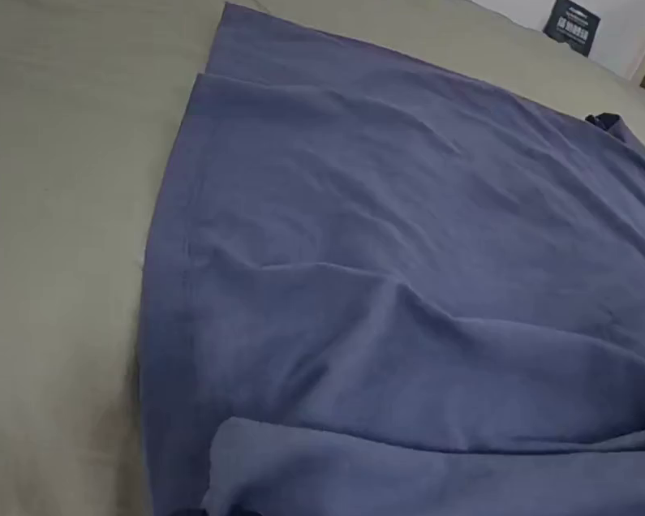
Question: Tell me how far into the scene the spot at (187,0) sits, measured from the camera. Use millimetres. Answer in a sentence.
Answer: The spot at (187,0) lies at roughly 431mm from the camera.

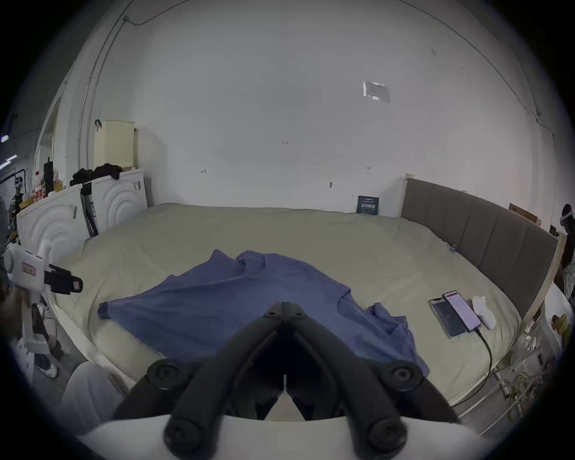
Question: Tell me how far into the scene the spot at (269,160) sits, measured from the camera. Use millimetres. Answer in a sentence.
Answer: The spot at (269,160) lies at roughly 1132mm from the camera.

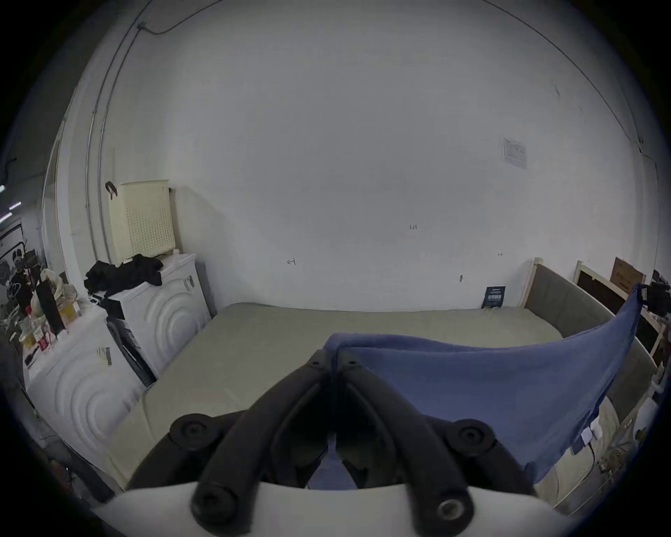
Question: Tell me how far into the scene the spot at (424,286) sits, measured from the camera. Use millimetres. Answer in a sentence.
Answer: The spot at (424,286) lies at roughly 1039mm from the camera.

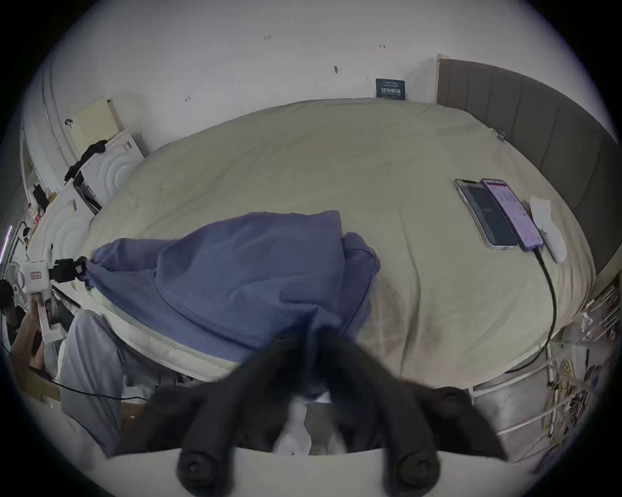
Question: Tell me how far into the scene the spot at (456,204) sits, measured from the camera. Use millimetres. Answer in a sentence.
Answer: The spot at (456,204) lies at roughly 216mm from the camera.

